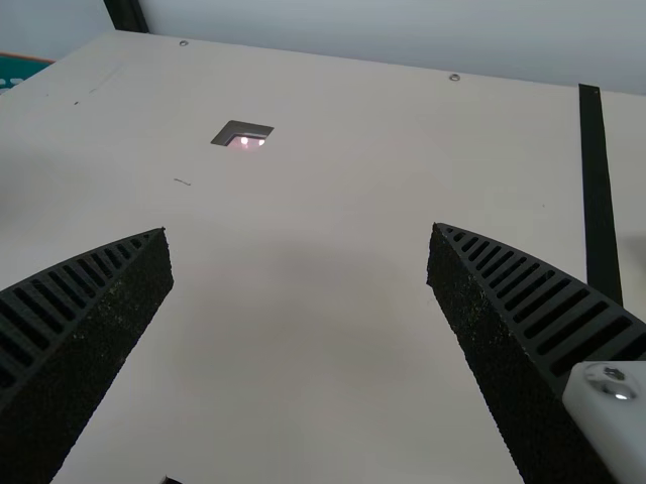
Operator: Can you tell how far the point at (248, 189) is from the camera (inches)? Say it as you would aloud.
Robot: Sixteen inches
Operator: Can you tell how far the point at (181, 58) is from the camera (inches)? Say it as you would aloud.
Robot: Twenty-four inches
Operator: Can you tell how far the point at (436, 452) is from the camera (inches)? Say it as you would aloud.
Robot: Ten inches
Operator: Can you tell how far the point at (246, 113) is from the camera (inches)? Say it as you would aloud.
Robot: Twenty inches
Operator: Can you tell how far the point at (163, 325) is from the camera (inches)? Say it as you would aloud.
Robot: Thirteen inches
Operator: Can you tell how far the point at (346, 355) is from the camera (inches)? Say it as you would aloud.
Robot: Twelve inches
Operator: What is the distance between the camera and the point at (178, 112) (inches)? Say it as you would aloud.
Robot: Twenty inches
